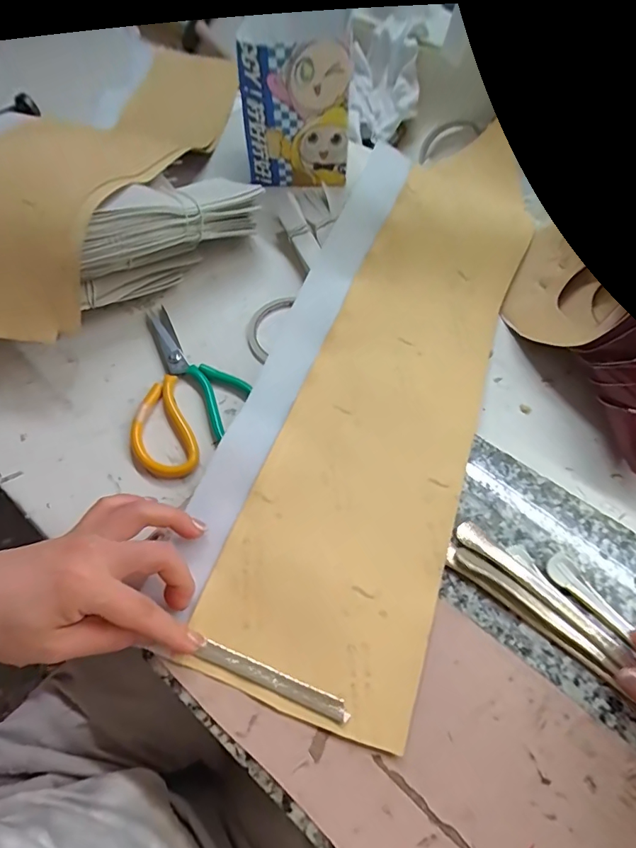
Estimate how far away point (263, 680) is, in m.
0.279
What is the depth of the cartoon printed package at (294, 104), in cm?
53.3
